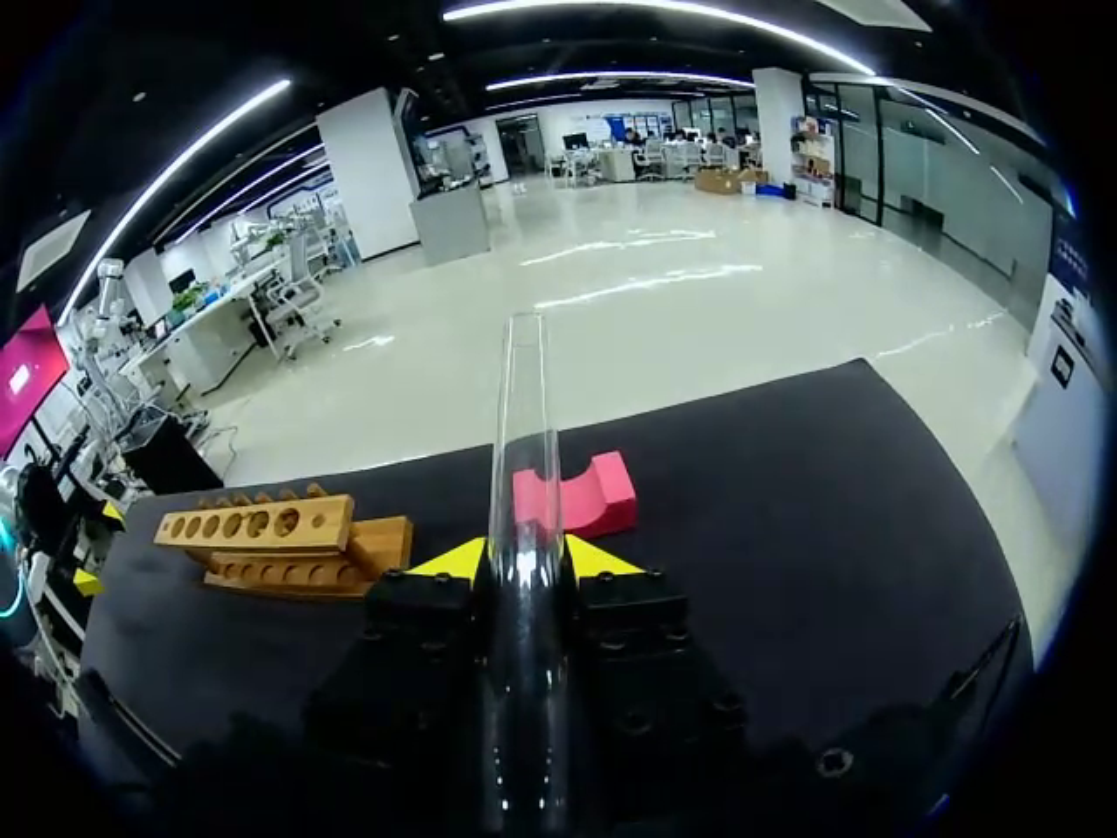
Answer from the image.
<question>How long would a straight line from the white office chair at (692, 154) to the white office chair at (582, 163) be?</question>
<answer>190.3 centimeters</answer>
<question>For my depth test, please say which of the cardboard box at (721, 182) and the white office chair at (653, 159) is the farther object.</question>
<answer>The white office chair</answer>
